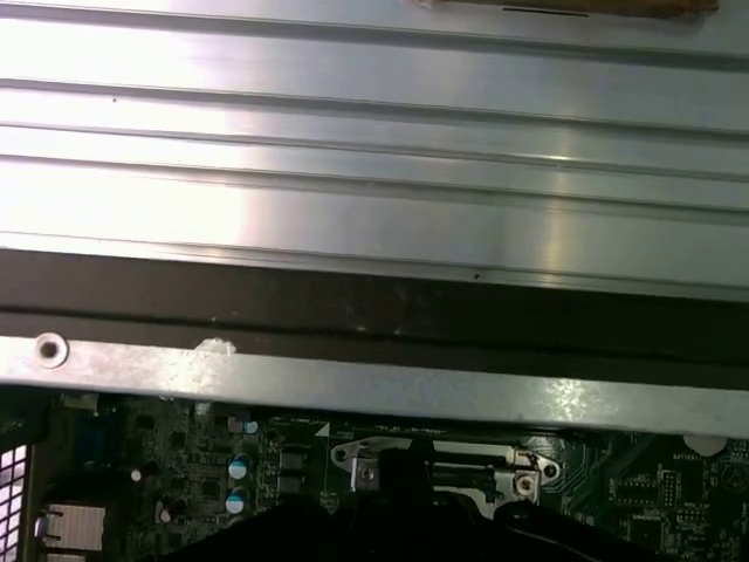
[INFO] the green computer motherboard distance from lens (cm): 21
